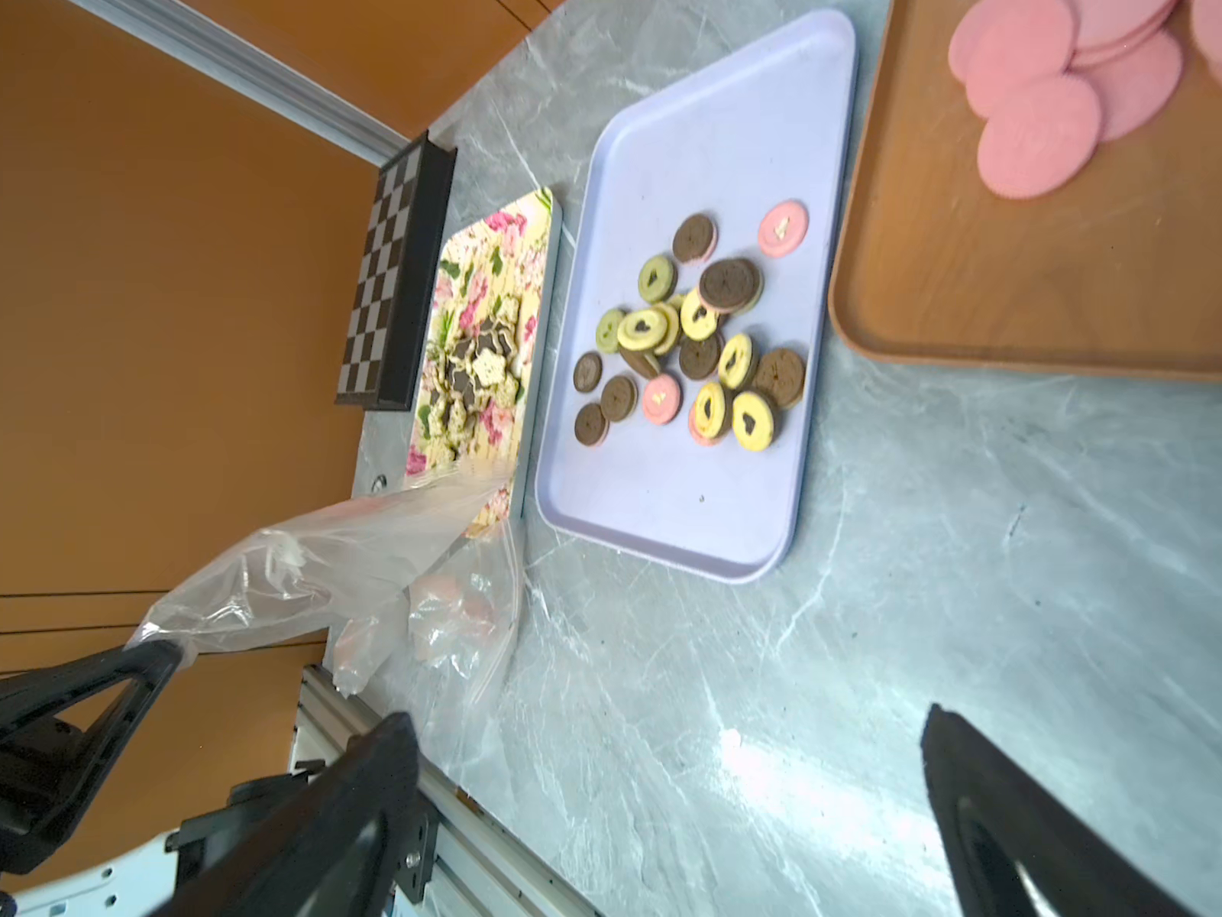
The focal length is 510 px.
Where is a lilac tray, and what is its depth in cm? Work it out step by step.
Position in the image: (730, 144)
Endpoints: (655, 560), (735, 52)
Apparent size = √((735 − 655)² + (560 − 52)²) = 514 px
Physical size ≈ 31.5 cm
Distance from the camera = focal length × physical size / apparent size = 510 × 31.5 / 514 = 31.3 cm
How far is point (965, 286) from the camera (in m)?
0.232
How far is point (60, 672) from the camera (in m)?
0.219
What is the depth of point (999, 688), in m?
0.204
